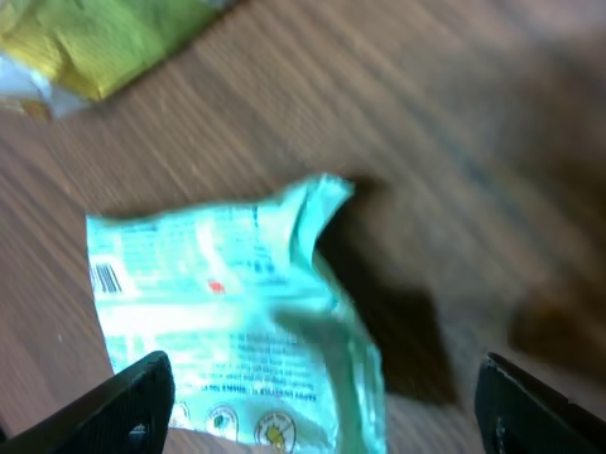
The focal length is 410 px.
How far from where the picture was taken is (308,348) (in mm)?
106

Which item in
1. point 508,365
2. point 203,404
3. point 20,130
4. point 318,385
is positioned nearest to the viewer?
point 508,365

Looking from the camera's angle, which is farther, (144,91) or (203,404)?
(144,91)

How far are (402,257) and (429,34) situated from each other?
59 millimetres

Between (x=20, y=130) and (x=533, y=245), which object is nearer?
(x=533, y=245)

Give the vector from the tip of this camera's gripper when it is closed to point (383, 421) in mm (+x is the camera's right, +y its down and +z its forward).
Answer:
(16, 15, 7)

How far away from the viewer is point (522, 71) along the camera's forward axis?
92 mm

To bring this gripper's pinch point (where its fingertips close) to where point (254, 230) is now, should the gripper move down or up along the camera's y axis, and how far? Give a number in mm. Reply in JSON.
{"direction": "up", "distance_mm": 34}

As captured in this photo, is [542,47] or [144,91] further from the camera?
[144,91]

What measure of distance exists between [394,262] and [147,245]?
7.6 cm

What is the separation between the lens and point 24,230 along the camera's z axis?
221mm

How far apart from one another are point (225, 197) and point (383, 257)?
0.197ft

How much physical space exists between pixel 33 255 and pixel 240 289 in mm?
164

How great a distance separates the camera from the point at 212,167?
0.145 meters

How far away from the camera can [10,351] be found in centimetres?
25.4

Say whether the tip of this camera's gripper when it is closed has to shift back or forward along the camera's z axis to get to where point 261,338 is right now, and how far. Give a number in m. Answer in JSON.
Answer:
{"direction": "forward", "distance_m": 0.019}

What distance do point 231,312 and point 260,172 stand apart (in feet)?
0.151

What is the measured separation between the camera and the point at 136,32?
5.06 inches

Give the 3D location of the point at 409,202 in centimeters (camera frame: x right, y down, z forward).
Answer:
(2.9, -0.7, 11.1)

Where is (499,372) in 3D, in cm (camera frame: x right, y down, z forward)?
(4.0, 3.0, 8.1)

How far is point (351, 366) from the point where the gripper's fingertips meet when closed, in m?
0.011

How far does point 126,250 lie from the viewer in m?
0.136

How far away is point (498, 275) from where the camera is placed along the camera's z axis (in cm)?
10.2

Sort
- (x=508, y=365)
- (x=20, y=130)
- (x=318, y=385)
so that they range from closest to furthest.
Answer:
(x=508, y=365)
(x=318, y=385)
(x=20, y=130)

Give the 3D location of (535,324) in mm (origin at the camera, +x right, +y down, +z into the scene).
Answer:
(58, 24, 99)

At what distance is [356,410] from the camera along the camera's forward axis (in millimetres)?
102

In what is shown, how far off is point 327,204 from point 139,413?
0.193 feet
